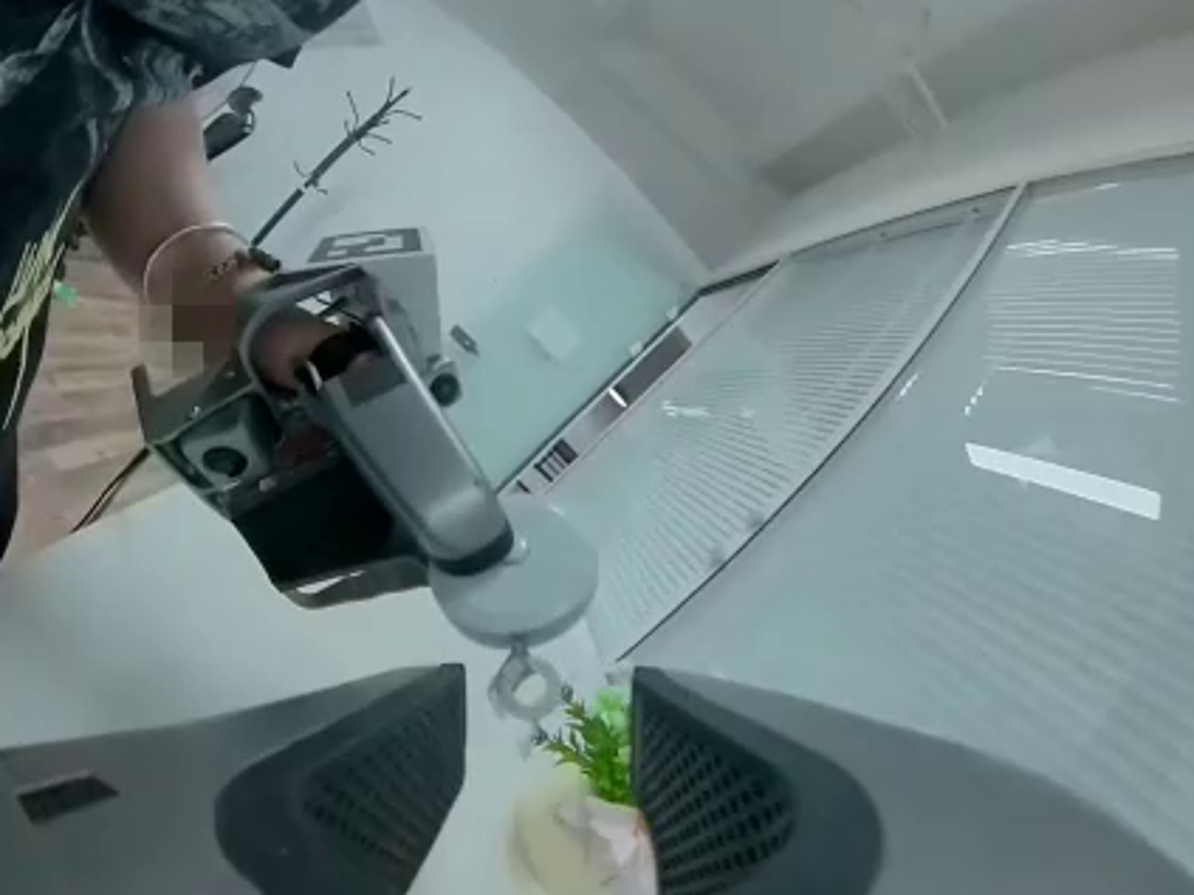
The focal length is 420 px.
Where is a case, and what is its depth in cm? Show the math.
Location: (512, 577)
Opposite edges: (464, 633), (574, 527)
Span in pixels = √((574 − 464)² + (633 − 527)²) = 153 px
Actual span ≈ 4.6 cm
Depth = focal length × actual span ÷ span in pixels = 420 × 4.6 ÷ 153 = 12.6 cm
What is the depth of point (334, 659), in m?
0.288
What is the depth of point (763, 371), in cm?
108.6
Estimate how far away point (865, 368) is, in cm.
74.9
